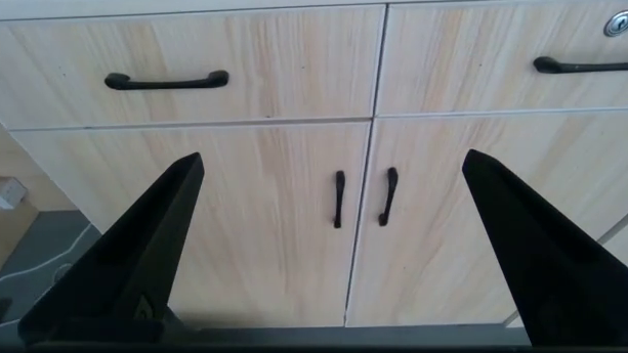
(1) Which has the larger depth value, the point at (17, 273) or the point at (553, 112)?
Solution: the point at (17, 273)
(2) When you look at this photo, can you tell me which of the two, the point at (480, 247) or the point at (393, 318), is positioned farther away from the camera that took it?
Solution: the point at (393, 318)
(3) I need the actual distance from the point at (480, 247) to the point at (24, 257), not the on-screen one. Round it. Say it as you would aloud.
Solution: fifty-nine inches
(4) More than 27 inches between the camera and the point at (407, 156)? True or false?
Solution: false
